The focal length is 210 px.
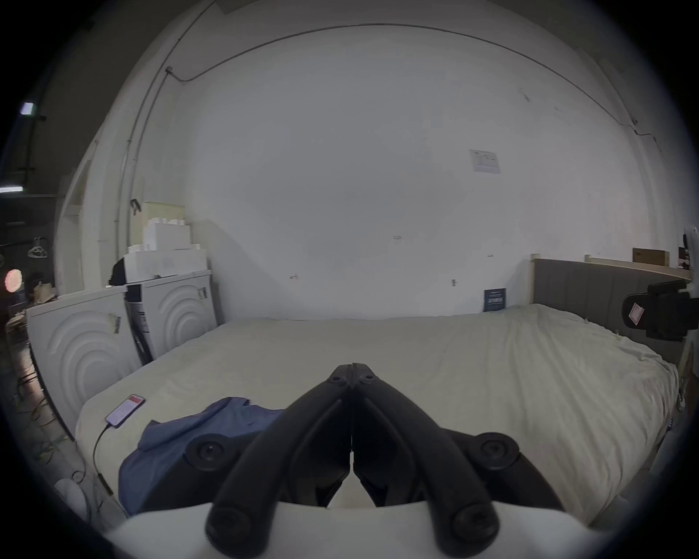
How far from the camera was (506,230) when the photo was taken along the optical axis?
3.533ft

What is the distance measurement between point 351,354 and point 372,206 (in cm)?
83.8

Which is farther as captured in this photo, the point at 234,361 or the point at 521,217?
the point at 521,217

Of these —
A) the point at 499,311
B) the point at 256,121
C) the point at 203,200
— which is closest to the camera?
the point at 499,311

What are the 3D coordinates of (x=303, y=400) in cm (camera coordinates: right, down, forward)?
(-1.9, 5.0, 7.5)

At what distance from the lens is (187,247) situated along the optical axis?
104.1 cm

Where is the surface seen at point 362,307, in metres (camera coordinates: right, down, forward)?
(0.074, 0.162, 1.235)

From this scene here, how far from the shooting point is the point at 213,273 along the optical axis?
1.33 m

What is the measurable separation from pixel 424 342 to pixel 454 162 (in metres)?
1.10

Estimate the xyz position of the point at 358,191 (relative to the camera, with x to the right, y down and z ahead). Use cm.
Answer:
(5.4, -52.8, 115.8)

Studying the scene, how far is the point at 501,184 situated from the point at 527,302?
826 mm

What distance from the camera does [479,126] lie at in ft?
3.26

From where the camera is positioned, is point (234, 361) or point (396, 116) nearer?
point (234, 361)

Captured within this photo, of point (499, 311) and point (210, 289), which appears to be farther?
point (210, 289)

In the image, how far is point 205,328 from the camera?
43.70 inches

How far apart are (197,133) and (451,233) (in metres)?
2.23

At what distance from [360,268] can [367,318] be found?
0.31 meters

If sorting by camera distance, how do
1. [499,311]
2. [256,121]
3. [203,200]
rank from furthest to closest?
1. [203,200]
2. [256,121]
3. [499,311]

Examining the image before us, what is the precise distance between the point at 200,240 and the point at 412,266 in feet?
5.07

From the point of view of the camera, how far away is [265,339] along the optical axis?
2.936 feet

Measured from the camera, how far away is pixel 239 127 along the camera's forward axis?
116.9 centimetres

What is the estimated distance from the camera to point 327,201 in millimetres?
1185

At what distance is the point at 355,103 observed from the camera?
106.9cm
